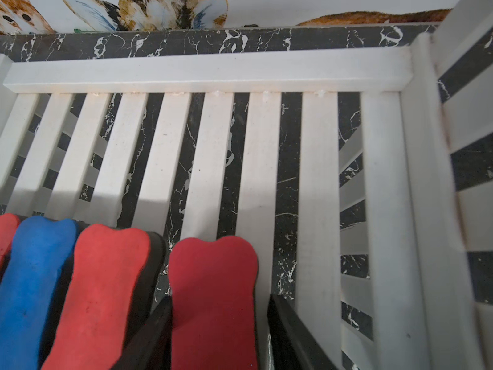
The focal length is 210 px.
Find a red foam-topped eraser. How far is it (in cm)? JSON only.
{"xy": [213, 270], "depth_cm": 8.4}
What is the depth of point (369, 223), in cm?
10.0
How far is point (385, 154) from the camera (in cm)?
10.7
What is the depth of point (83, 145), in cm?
14.1
